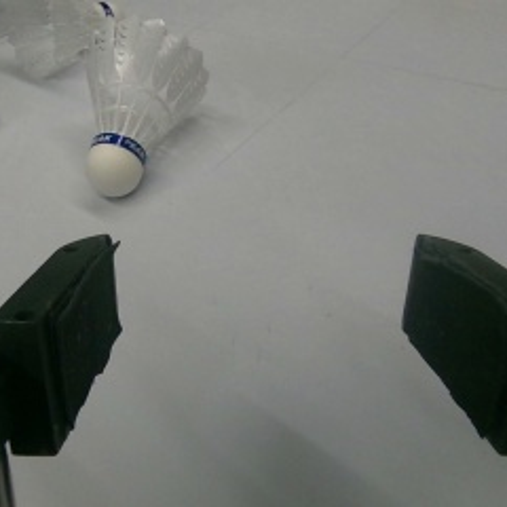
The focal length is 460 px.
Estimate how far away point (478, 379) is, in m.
0.080
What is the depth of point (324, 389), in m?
0.138
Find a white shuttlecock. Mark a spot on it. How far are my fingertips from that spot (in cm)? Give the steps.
Where the fingertips would meet: at (261, 280), depth ~ 11.2 cm
White shuttlecock: at (146, 74), depth ~ 20.9 cm
Forward = object depth - fingertip depth = 20.9 - 11.2 = 9.7 cm
Right of the fingertips ~ -4.5 cm
Down from the fingertips ~ -8.8 cm
Distance = sqrt(forward**2 + right**2 + down**2) = sqrt(9.7**2 + (-4.5)**2 + (-8.8)**2) = 13.8 cm
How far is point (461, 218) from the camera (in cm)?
18.1
